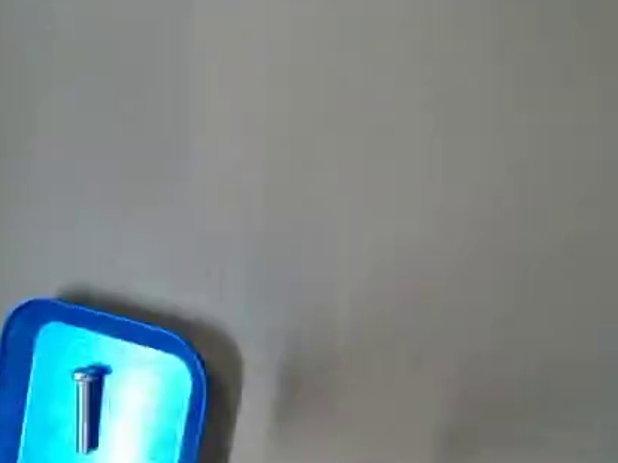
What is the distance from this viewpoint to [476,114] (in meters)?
0.18

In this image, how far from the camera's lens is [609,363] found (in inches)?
6.81

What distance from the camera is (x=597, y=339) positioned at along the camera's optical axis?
0.17 m

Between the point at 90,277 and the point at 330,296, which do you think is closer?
the point at 330,296

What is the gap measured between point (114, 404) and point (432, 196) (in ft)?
0.45

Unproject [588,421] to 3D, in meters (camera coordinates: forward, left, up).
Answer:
(0.173, -0.081, -0.056)

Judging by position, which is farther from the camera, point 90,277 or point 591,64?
point 90,277

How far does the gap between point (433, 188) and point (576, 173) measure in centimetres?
4.0

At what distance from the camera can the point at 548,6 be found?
18.2 centimetres

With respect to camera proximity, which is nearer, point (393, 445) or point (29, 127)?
point (393, 445)

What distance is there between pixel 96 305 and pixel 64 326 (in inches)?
0.61

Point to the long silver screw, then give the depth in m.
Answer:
(82, 411), 0.201 m

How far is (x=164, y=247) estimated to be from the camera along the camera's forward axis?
8.20 inches

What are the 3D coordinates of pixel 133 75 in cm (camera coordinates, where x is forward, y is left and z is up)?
(21.5, 6.6, 5.8)

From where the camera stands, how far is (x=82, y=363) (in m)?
0.21

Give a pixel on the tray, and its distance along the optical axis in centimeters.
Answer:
(91, 453), 20.8 centimeters

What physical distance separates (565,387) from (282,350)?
0.09 meters

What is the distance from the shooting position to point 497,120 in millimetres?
184

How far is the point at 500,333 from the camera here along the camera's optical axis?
0.18 m
